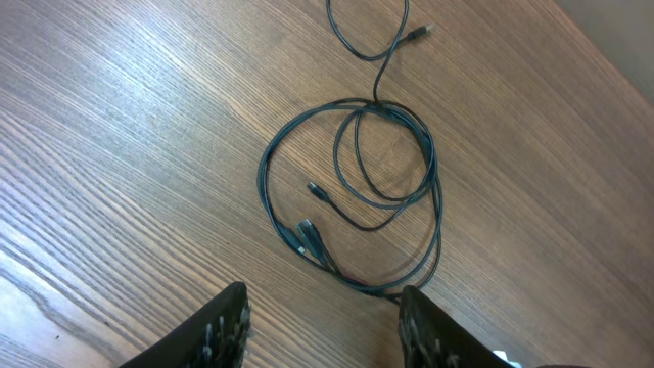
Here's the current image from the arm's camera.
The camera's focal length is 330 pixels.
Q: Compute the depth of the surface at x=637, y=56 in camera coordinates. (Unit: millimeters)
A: Around 438 mm
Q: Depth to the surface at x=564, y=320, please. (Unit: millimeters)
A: Around 422 mm
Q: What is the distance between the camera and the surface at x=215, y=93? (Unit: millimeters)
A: Around 325 mm
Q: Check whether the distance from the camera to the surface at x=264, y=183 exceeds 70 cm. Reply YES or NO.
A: NO
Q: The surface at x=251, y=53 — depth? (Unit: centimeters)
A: Around 33.5 cm
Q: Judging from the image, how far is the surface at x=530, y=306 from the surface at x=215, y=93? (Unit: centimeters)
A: Around 44.5 cm
